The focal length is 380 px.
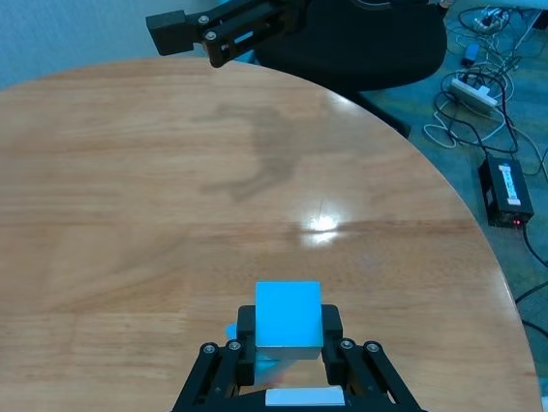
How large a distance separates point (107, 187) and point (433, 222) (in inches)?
11.07

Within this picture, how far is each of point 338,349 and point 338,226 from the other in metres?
0.172

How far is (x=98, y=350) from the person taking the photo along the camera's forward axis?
253mm

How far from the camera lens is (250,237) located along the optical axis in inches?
12.01

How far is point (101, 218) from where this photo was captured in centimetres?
31.5

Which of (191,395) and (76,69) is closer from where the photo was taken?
(191,395)

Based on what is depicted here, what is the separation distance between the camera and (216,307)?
0.271 m

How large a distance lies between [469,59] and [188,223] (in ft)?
6.007

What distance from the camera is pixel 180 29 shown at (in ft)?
0.582

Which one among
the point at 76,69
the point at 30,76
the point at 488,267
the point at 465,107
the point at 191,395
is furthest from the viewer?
the point at 465,107

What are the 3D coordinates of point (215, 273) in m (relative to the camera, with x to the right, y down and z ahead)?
(-0.045, 0.052, 0.287)

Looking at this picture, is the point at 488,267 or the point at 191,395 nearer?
the point at 191,395

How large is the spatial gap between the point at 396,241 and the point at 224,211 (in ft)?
0.467

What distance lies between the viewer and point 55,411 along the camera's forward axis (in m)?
0.230

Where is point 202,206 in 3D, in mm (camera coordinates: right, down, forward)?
(-61, 0, 323)

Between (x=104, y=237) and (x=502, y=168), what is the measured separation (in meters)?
1.333

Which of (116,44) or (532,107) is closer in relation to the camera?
(116,44)

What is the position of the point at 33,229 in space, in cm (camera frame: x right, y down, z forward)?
(-20.0, 1.9, 30.9)

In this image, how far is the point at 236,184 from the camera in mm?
336

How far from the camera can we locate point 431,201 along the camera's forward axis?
328 millimetres

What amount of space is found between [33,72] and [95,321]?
44.4cm

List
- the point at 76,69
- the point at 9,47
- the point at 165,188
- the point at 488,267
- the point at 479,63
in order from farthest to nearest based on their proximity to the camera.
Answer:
the point at 479,63 → the point at 9,47 → the point at 76,69 → the point at 165,188 → the point at 488,267

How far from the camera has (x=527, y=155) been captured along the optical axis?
1.418m
